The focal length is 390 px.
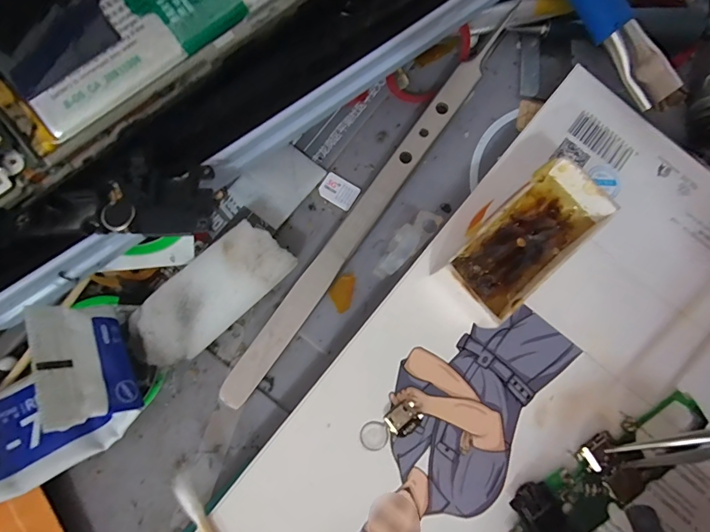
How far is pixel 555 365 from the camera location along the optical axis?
0.11m

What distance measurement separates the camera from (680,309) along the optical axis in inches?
4.65

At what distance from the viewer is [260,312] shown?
4.81 inches

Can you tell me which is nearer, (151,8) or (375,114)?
(151,8)

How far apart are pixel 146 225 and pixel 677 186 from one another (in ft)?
0.53

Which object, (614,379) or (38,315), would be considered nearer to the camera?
(38,315)

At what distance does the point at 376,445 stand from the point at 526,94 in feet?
0.42

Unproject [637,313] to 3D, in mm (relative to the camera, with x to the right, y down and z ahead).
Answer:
(86, 14, 118)

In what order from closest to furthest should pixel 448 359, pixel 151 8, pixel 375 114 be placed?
1. pixel 151 8
2. pixel 448 359
3. pixel 375 114

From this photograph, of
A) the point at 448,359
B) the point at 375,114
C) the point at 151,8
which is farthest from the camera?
the point at 375,114

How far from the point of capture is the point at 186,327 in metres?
0.11

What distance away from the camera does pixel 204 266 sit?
0.11 meters

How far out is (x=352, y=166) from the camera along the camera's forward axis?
5.21 inches

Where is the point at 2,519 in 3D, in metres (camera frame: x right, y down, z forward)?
(-0.092, 0.066, 0.101)

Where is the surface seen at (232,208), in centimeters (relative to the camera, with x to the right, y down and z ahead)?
(-4.0, -1.9, 12.6)

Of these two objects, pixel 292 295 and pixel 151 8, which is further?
pixel 292 295

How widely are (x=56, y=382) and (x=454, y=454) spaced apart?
3.88 inches

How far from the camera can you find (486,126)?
0.448 feet

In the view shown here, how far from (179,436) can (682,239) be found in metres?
0.17

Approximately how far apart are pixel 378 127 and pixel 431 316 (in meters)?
0.07

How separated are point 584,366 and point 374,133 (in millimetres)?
100

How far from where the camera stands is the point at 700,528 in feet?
0.35

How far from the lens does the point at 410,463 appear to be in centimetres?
10.5
